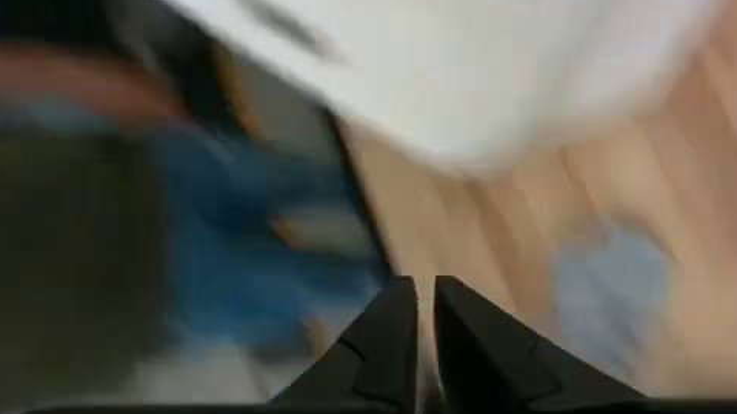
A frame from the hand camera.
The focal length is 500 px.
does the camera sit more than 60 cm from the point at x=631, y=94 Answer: No
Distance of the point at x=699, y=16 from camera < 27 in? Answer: Yes
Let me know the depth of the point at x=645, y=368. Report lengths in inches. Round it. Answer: Approximately 13 in.
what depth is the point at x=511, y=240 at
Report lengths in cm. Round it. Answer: Looks like 37 cm.
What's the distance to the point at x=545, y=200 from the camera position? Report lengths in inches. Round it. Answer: 14 in, roughly.
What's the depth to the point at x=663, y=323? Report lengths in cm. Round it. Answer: It's 31 cm away.
